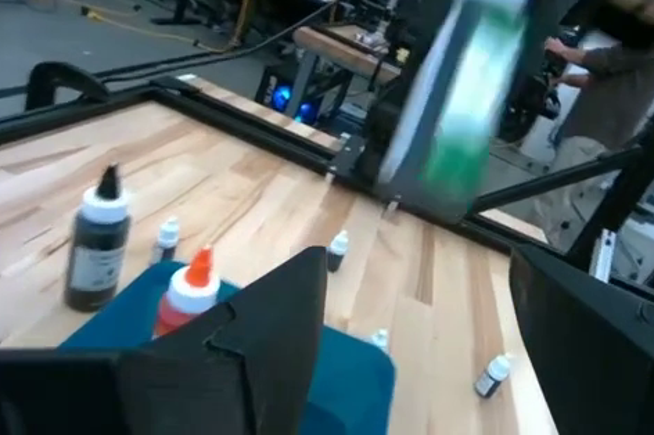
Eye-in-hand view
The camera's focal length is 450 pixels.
Q1. If you push the orange-top bottle at <191, 294> sideways from its right side, as seen from the camera, does it move toward the gripper or away from the gripper?
A1. away from the gripper

Q2. To keep a napkin apart from the orange-top bottle at <191, 294>, which side of the photo, right or left, should it be placed on?
A2. right

